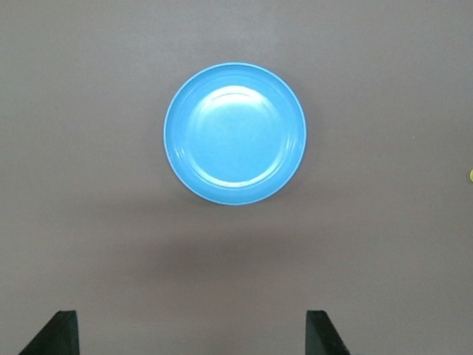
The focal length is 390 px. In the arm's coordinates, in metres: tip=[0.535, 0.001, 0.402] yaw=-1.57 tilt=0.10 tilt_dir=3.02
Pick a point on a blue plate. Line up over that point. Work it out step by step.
Blue plate: at (235, 134)
Going straight down, the gripper lands at: (214, 162)
Error right in the picture ~ 0.030 m
Error up in the picture ~ 0.040 m
Picture right, in the arm's axes = (cos(yaw), sin(yaw)) = (cos(-1.57), sin(-1.57)) = (0.001, -1.000)
Picture up, in the arm's axes = (-sin(yaw), cos(yaw)) = (1.000, 0.001)
Move = error right * picture right + error up * picture up = 0.030 * (0.001, -1.000) + 0.040 * (1.000, 0.001) = (0.040, -0.030) m
Goal = tip + move = (0.535, 0.001) + (0.040, -0.030) = (0.575, -0.029) m
Distance to move = sqrt(0.040**2 + (-0.030)**2) = 0.050 m
Lined up to begin with (within 0.02 m)? 0.050 >= 0.02, so no
